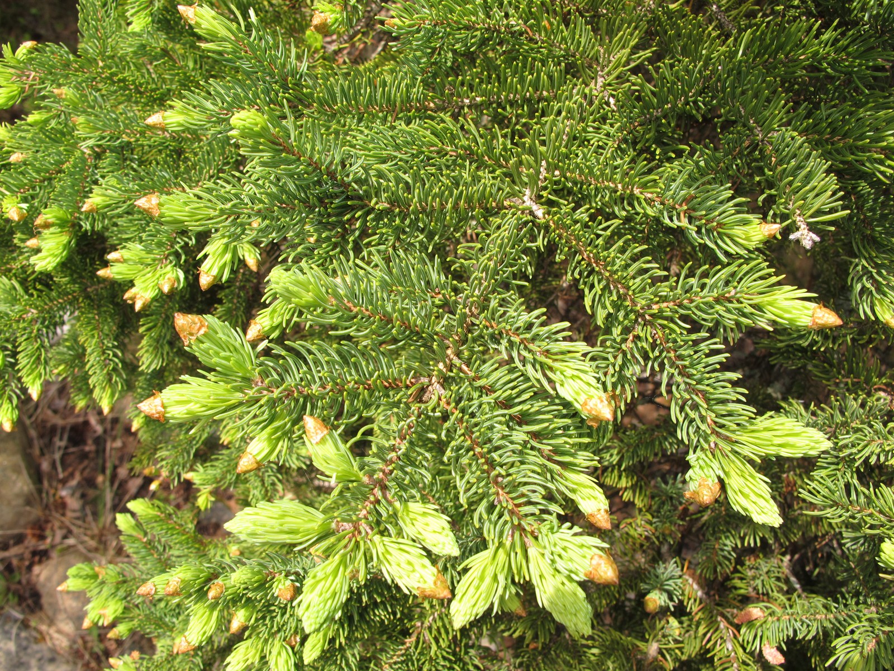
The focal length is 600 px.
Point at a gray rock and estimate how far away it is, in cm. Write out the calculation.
Position in the image: (61, 601)
Opposite edges: (56, 553), (65, 646)
Size in the image = √((65 − 56)² + (646 − 553)²) = 93 px
Actual size ≈ 7.0 cm
Depth = focal length × actual size / size in the image = 600 × 7.0 / 93 = 45.2 cm
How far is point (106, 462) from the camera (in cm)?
48.6
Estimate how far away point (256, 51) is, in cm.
19.3
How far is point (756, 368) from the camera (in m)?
0.271
